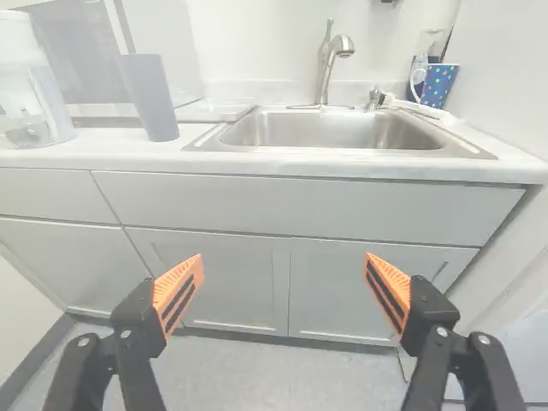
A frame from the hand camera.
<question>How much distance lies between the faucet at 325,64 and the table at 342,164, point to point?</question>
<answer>0.447 meters</answer>
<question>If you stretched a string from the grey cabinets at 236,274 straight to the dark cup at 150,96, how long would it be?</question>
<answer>0.456 meters</answer>
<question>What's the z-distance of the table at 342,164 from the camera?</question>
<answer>0.366 meters</answer>
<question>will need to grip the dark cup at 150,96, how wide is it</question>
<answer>0.075 meters</answer>
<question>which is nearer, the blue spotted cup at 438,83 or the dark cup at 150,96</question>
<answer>the dark cup</answer>
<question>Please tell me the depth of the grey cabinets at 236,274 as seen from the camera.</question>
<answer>0.565 meters</answer>
